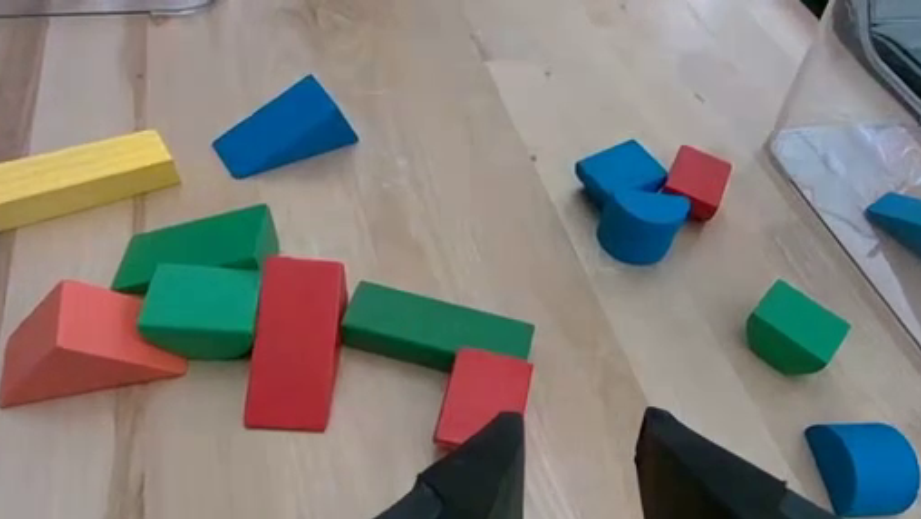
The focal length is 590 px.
### In image coordinates, is the chunky green block @ x=401, y=325 located right or left of the small red cube @ x=698, y=175? Format: JSON
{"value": "left"}

### in the image, relative to the green cube @ x=794, y=334, is the chunky green block @ x=401, y=325 left or right? Format: JSON
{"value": "left"}

### For reaching the small red cube @ x=698, y=175, does the green cube @ x=794, y=334 go up or down in the picture? Format: JSON
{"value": "up"}

### Image-space vertical direction needed to move the small red cube @ x=698, y=175 onto the chunky green block @ x=401, y=325: up or down? Format: JSON
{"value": "down"}

